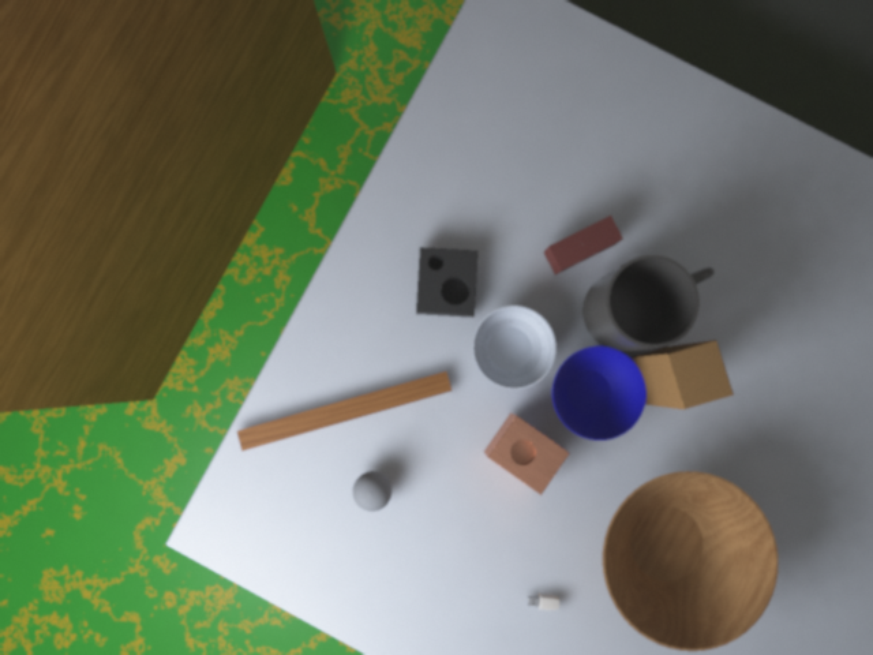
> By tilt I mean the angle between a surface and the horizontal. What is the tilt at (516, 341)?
0 deg.
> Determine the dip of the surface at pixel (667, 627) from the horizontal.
58 deg.
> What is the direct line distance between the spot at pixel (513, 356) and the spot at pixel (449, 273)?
4 inches.
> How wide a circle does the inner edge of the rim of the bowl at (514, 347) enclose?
3 inches.
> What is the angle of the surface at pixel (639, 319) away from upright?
90 deg.
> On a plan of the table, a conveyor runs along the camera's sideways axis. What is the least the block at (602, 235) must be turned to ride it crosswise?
60 deg.
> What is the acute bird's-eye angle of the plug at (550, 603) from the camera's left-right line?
4 deg.
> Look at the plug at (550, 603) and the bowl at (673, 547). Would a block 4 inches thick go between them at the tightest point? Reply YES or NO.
NO.
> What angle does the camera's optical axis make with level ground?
86 deg.
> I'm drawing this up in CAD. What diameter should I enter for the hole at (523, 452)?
1 inch.
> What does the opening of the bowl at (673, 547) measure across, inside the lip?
6 inches.
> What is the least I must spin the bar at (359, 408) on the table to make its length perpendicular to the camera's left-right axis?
71 deg.
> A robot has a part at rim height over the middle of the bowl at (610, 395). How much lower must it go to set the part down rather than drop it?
2 inches.
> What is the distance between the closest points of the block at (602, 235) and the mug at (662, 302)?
1 inch.
